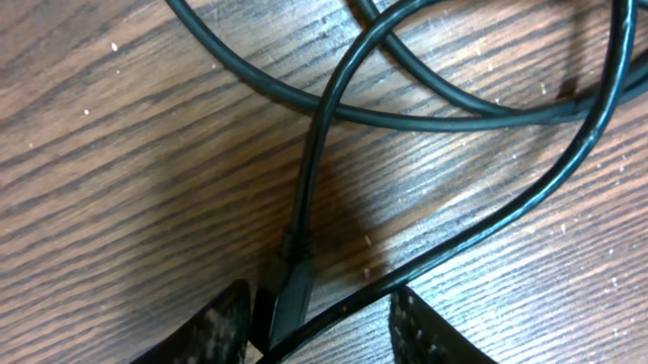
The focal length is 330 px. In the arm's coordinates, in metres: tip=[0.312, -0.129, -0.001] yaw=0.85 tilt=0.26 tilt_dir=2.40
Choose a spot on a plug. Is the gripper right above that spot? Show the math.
Plug: pixel (289, 293)
Where the gripper would land: (322, 295)
Gap right in the image ≈ -0.009 m
Gap up in the image ≈ 0.004 m
Image right, in the arm's axes = (cos(yaw), sin(yaw)) = (cos(0.85), sin(0.85)) = (0.660, 0.751)
Image up, in the arm's axes = (-sin(yaw), cos(yaw)) = (-0.751, 0.660)
Move = gap right × image right + gap up × image up = -0.009 × (0.660, 0.751) + 0.004 × (-0.751, 0.660) = (-0.009, -0.004) m
Target = tip + move = (0.312, -0.129) + (-0.009, -0.004) = (0.303, -0.133) m
Distance to move = √((-0.009)² + (-0.004)²) = 0.010 m
Lined up (within 0.02 m)? 0.010 < 0.02, so yes
